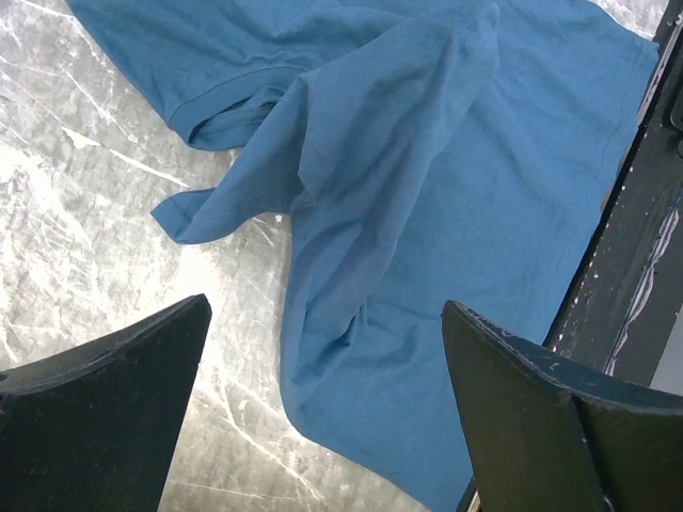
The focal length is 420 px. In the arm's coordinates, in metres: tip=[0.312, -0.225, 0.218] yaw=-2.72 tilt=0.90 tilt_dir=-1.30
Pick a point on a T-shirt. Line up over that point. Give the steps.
T-shirt: at (438, 141)
Where the gripper would land: (292, 282)
Error right in the picture ≈ 0.082 m
Error up in the picture ≈ 0.089 m
Picture right, in the arm's axes = (cos(yaw), sin(yaw)) = (cos(-2.72), sin(-2.72)) = (-0.912, -0.409)
Picture up, in the arm's axes = (-sin(yaw), cos(yaw)) = (0.409, -0.912)
Move = error right · picture right + error up · picture up = 0.082 · (-0.912, -0.409) + 0.089 · (0.409, -0.912) = (-0.038, -0.115) m
Target = tip + move = (0.312, -0.225) + (-0.038, -0.115) = (0.274, -0.340) m
Distance to move = √((-0.038)² + (-0.115)²) = 0.121 m
Lined up before moving (within 0.02 m)? 0.121 ≥ 0.02, so no
